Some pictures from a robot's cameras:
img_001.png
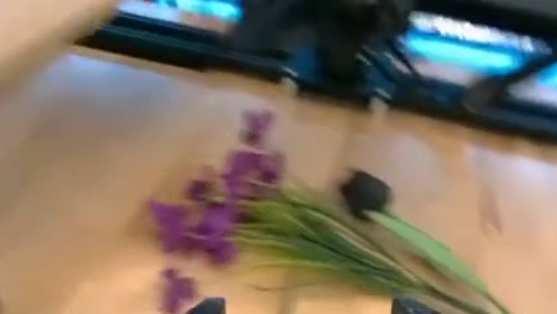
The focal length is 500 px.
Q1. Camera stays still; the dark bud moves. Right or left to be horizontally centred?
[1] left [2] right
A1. 1

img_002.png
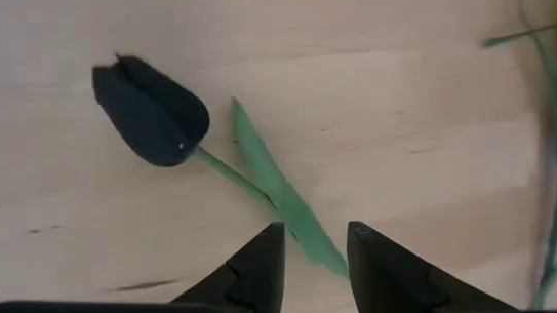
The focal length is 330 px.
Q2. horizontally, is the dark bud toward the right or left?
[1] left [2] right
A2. 1

